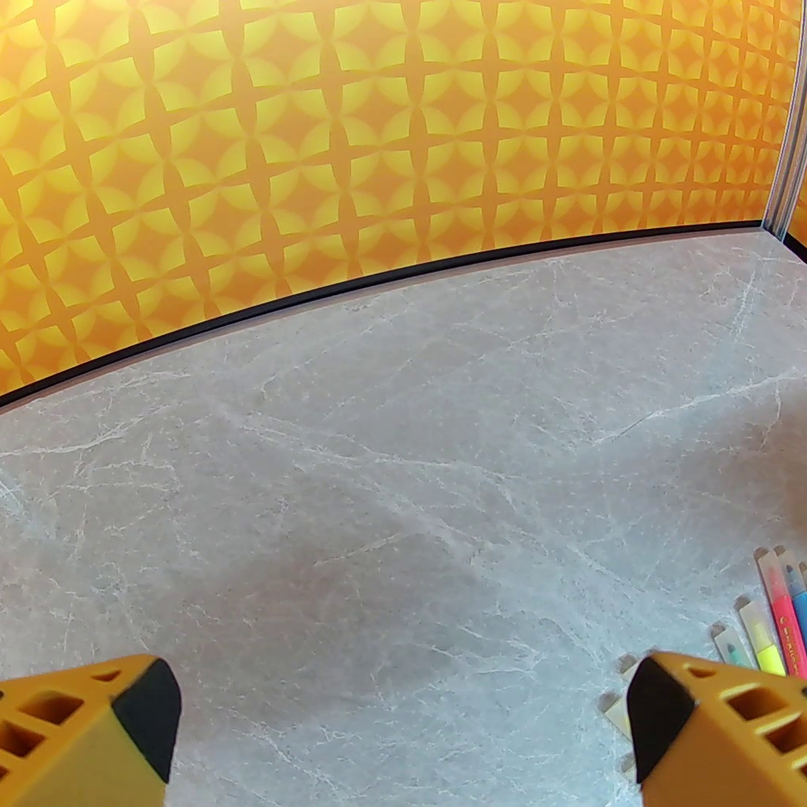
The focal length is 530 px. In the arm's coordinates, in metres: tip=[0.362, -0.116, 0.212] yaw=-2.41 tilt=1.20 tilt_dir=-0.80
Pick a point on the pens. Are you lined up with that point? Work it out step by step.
Pens: pixel (790, 623)
Spot straight below the gripper: (398, 758)
Gap right in the image ≈ 0.264 m
Gap up in the image ≈ 0.033 m
Image right, in the arm's axes = (cos(yaw), sin(yaw)) = (cos(-2.41), sin(-2.41)) = (-0.744, -0.668)
Image up, in the arm's axes = (-sin(yaw), cos(yaw)) = (0.668, -0.744)
Move = gap right × image right + gap up × image up = 0.264 × (-0.744, -0.668) + 0.033 × (0.668, -0.744) = (-0.174, -0.201) m
New position = tip + move = (0.362, -0.116) + (-0.174, -0.201) = (0.188, -0.317) m
Length of the move = √((-0.174)² + (-0.201)²) = 0.266 m
Lined up (within 0.02 m)? 0.266 ≥ 0.02, so no
